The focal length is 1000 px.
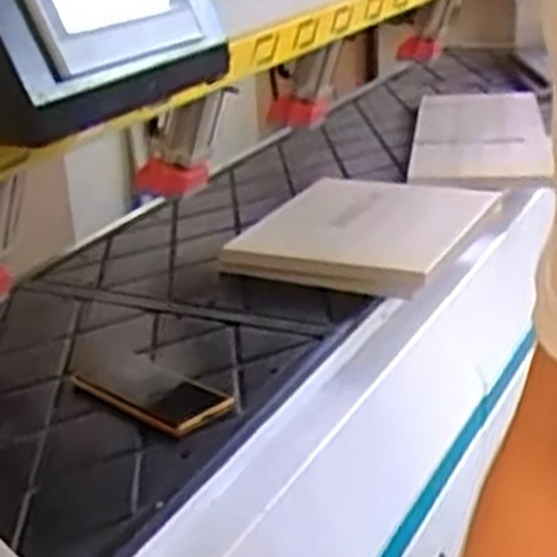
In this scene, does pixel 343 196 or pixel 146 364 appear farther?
pixel 343 196

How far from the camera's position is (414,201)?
55.25 inches

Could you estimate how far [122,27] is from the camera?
0.817m

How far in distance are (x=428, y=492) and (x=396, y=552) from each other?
0.390 feet

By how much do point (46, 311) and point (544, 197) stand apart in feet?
2.633

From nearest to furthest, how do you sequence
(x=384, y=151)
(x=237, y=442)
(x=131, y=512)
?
(x=131, y=512) < (x=237, y=442) < (x=384, y=151)

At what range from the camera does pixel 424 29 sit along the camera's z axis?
2.241 metres

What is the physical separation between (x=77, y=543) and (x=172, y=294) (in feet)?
1.730

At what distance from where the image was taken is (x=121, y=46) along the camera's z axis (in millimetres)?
806

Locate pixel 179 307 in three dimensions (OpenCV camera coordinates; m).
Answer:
(-0.118, 0.035, 1.188)

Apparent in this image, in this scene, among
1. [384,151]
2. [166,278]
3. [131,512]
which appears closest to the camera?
[131,512]

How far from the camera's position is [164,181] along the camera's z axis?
4.522ft

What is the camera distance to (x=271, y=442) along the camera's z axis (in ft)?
3.015

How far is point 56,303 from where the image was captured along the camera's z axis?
1198 mm

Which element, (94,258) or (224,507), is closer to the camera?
(224,507)

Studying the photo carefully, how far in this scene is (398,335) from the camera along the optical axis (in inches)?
45.41

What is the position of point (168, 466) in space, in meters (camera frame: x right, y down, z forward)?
(-0.095, 0.163, 0.852)

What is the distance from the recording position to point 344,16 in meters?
1.475

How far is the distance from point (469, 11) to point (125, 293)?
171.5cm

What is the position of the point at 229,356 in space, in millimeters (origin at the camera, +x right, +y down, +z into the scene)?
(-51, 82, 1045)

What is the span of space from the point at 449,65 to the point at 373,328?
1.485 meters

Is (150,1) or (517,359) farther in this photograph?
(517,359)

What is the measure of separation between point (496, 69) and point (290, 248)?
1156 mm
